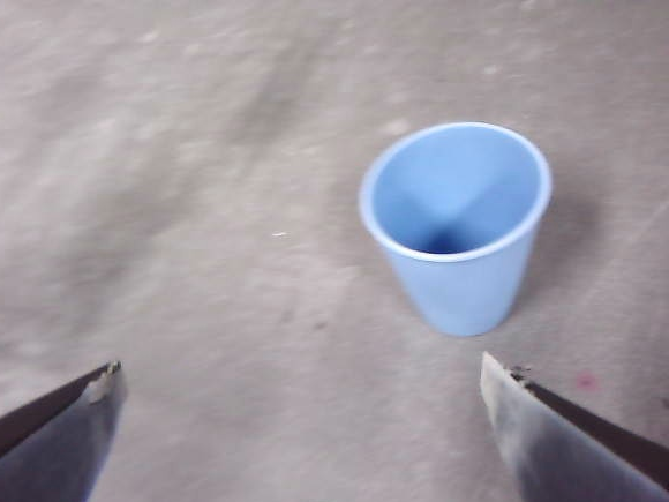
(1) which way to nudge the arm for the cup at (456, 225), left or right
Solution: right
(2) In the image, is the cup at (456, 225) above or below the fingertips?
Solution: above
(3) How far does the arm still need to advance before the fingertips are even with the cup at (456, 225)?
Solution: 0.191 meters
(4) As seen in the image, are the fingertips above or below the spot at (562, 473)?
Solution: above
